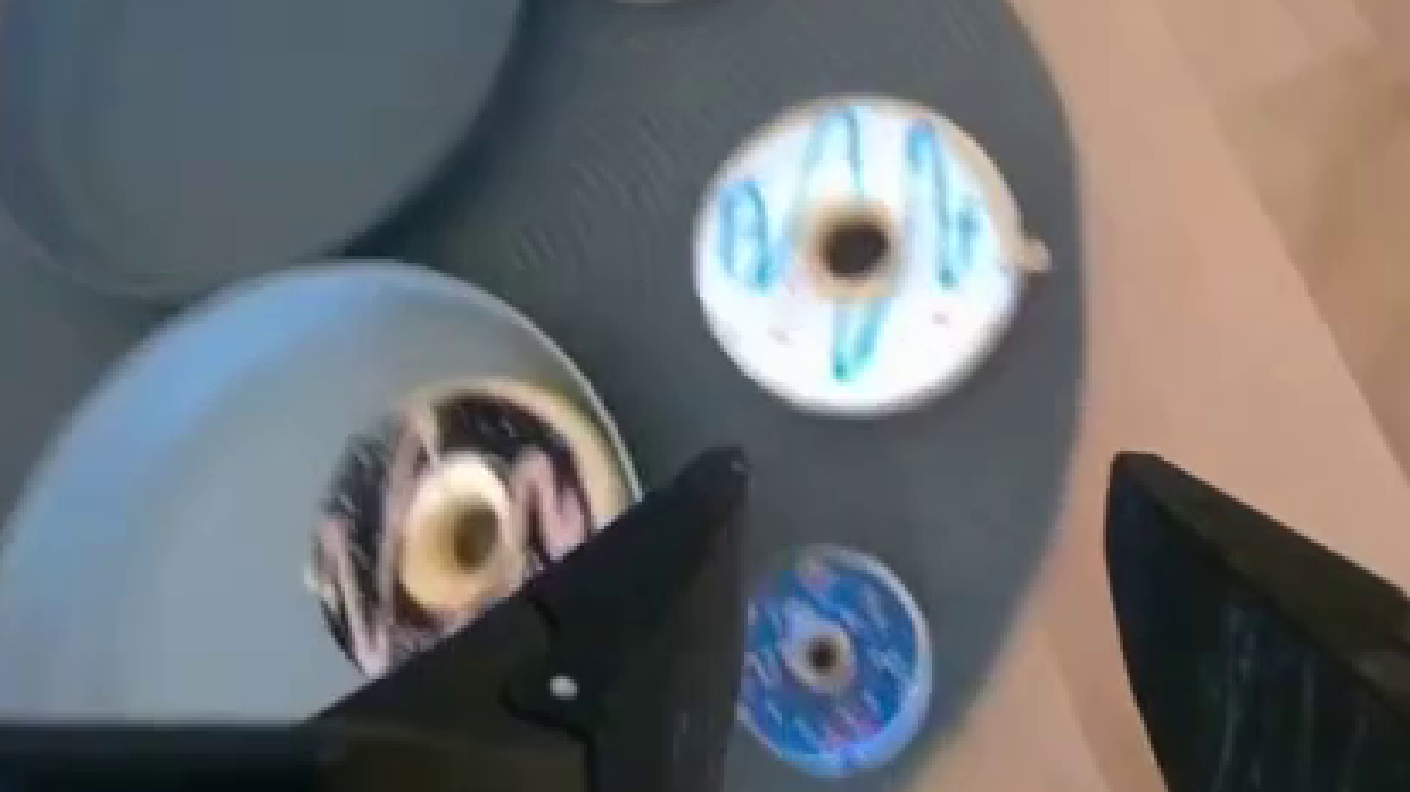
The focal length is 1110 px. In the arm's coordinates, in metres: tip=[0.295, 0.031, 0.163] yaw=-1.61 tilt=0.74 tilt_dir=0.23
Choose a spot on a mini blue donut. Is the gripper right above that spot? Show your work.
Mini blue donut: at (841, 663)
Spot straight below the gripper: (1051, 653)
Gap right in the image ≈ -0.047 m
Gap up in the image ≈ -0.003 m
Image right, in the arm's axes = (cos(yaw), sin(yaw)) = (cos(-1.61), sin(-1.61)) = (-0.039, -0.999)
Image up, in the arm's axes = (-sin(yaw), cos(yaw)) = (0.999, -0.039)
Move = gap right × image right + gap up × image up = -0.047 × (-0.039, -0.999) + (-0.003) × (0.999, -0.039) = (-0.001, 0.047) m
Target = tip + move = (0.295, 0.031) + (-0.001, 0.047) = (0.294, 0.078) m
Distance to move = √((-0.001)² + 0.047²) = 0.047 m
Lined up (within 0.02 m)? 0.047 ≥ 0.02, so no
